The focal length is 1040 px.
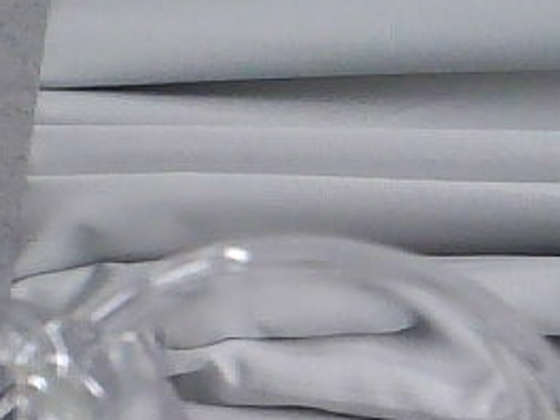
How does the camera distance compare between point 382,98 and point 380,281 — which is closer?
point 380,281

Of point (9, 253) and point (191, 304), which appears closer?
point (191, 304)

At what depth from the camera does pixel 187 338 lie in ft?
0.363

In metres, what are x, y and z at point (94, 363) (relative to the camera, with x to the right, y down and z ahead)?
(-0.016, 0.013, 0.089)

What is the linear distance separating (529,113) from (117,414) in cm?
54.3

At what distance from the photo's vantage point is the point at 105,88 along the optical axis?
653 millimetres

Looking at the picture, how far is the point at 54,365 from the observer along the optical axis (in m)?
0.081

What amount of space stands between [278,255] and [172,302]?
0.027 metres

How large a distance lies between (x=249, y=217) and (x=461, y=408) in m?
0.468

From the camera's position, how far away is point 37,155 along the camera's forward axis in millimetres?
633

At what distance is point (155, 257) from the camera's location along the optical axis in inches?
24.41

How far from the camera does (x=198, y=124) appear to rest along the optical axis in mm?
623

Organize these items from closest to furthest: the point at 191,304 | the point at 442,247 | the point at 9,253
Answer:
1. the point at 191,304
2. the point at 442,247
3. the point at 9,253

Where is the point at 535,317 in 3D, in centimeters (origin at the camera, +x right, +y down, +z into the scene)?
(13.4, 5.6, 53.8)

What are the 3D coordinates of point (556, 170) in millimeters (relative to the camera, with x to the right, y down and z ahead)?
(149, -21, 557)

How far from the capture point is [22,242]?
62.3 cm

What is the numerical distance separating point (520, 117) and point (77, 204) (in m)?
0.264

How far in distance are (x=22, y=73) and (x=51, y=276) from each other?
4.77 inches

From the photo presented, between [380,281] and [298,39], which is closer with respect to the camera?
[380,281]

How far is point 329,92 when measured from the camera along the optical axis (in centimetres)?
63.1

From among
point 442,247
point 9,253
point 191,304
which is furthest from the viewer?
point 9,253

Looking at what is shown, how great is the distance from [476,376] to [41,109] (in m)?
0.549

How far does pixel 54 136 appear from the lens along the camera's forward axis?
0.635 metres
